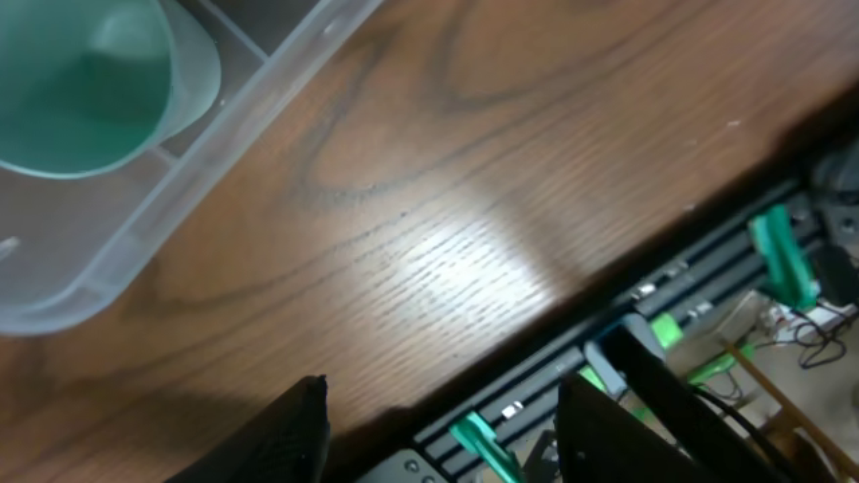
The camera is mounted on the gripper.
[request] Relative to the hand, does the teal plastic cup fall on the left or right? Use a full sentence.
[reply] Horizontally, the teal plastic cup is offset from the gripper to the left.
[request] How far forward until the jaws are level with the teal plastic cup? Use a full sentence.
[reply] The remaining forward travel before the fingers are even with the teal plastic cup is 15.6 centimeters.
